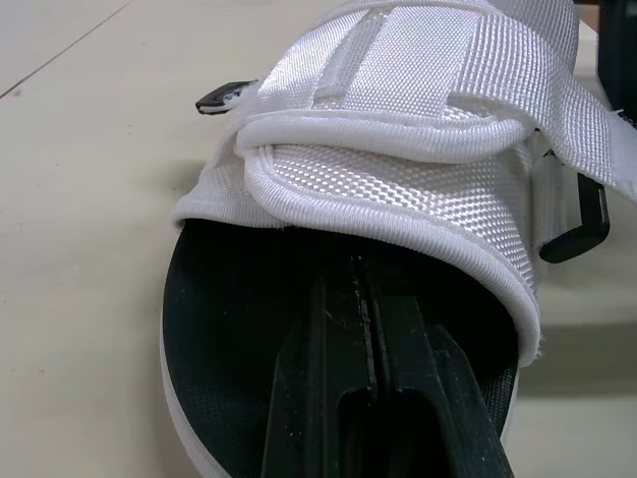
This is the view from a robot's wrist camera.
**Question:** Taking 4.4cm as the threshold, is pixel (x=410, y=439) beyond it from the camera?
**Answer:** Yes

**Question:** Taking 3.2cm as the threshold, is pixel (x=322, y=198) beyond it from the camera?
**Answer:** Yes

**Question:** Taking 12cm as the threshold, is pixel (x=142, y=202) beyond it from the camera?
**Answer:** Yes

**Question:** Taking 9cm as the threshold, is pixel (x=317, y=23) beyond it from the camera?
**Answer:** Yes

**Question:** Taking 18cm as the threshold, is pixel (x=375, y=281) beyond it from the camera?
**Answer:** No

